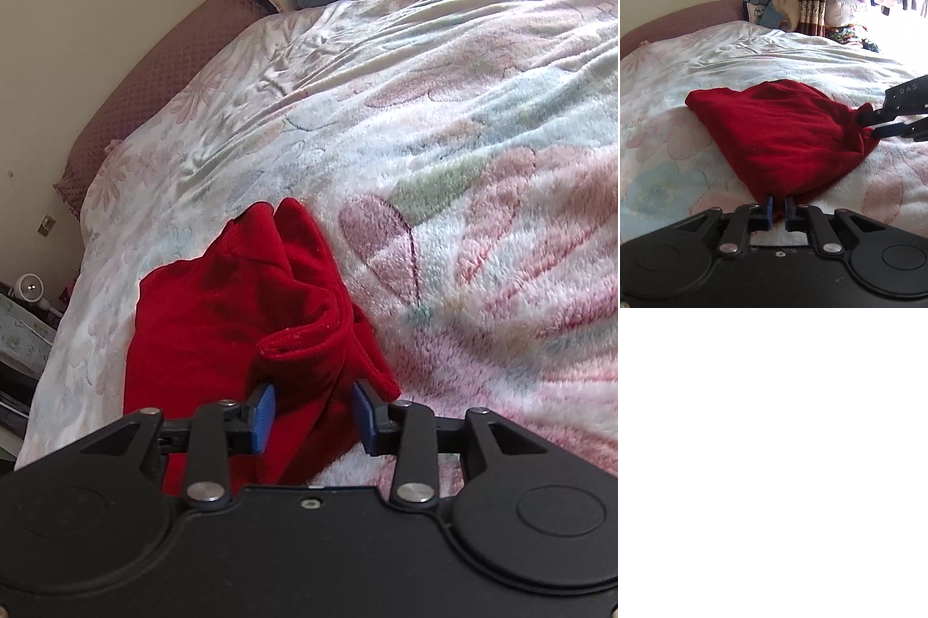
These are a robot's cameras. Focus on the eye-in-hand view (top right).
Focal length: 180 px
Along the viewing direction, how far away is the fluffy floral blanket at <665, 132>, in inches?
11.2

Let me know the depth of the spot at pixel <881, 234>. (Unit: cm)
6.0

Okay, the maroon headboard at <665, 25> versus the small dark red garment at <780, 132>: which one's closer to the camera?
small dark red garment

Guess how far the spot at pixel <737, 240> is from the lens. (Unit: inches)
2.5

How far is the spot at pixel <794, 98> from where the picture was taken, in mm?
246

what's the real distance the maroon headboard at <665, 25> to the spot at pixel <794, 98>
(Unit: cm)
189.8

